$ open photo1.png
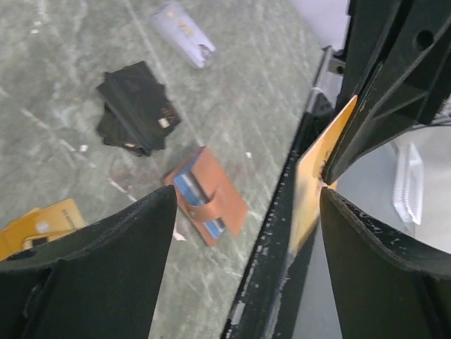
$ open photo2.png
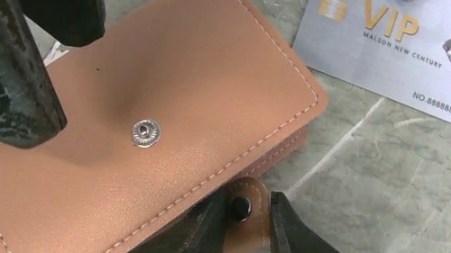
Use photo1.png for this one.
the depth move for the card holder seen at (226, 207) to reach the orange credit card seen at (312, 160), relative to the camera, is closer
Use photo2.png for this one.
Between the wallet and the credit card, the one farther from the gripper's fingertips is the credit card.
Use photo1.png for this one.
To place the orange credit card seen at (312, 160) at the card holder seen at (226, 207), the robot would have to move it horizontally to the left in the image.
